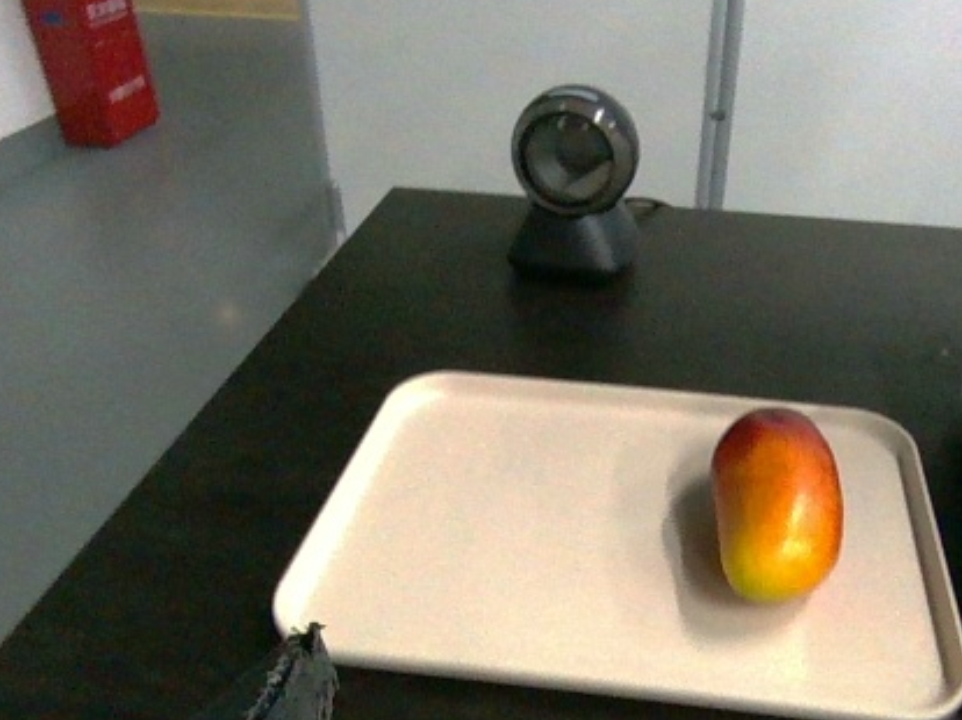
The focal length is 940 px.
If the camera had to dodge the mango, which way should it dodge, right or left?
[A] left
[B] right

A

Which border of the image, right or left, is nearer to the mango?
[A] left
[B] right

B

